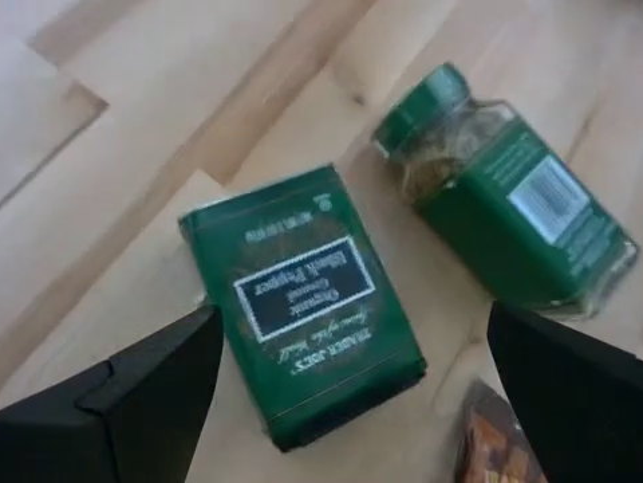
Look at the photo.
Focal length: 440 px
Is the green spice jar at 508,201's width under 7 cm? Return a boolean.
true

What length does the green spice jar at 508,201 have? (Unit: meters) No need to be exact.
~0.11 m

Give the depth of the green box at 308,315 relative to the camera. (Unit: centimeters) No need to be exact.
~14 cm

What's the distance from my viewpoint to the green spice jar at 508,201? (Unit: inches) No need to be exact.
~6 in

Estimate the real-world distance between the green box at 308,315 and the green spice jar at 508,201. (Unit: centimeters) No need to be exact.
~8 cm

